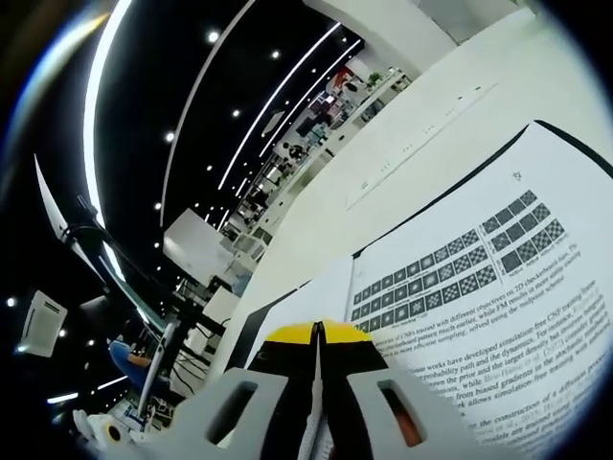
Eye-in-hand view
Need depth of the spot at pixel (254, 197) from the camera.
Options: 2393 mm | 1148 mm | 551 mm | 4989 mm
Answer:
4989 mm
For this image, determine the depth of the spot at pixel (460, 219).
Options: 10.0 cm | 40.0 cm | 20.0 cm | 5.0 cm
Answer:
10.0 cm
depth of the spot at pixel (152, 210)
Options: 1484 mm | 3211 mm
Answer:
3211 mm
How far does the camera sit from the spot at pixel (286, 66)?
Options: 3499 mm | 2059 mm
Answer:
3499 mm
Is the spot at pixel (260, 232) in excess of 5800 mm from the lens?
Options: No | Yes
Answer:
No
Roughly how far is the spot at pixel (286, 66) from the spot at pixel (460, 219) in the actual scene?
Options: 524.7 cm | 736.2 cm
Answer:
524.7 cm
